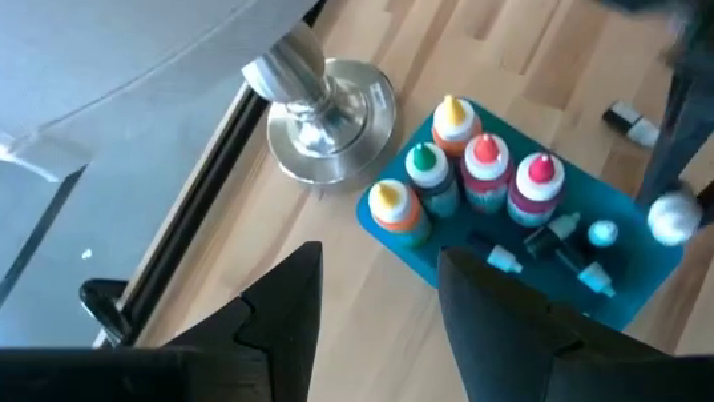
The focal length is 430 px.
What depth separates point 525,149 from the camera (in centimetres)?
30.5

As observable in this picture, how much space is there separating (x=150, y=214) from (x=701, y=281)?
5.101 feet

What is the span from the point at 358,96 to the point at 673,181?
0.250 m

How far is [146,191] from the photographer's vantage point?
1550mm

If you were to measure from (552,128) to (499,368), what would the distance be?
340 millimetres

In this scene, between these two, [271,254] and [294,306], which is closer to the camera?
[294,306]

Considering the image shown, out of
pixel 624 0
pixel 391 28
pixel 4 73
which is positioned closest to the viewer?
pixel 4 73

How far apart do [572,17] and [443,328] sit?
30.2 centimetres

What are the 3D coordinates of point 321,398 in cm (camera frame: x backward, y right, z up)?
(-36.5, -3.1, -16.6)

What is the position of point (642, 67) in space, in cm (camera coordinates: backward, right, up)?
(-36.3, 24.1, 11.3)

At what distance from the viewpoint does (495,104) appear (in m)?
0.391

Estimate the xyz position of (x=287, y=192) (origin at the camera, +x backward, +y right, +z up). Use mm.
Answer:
(-429, -69, 9)

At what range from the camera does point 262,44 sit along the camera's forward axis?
120 mm

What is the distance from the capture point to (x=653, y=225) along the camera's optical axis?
0.217 m

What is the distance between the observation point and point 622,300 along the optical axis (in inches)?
11.41

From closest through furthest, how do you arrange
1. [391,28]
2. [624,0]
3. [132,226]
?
1. [624,0]
2. [391,28]
3. [132,226]

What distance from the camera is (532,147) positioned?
0.997 ft

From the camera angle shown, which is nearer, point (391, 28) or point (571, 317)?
point (571, 317)

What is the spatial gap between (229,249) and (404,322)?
188mm

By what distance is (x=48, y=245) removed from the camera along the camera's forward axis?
160.8cm

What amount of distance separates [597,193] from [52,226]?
1897 millimetres

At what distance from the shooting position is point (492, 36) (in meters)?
0.410

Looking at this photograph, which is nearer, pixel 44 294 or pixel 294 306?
pixel 294 306
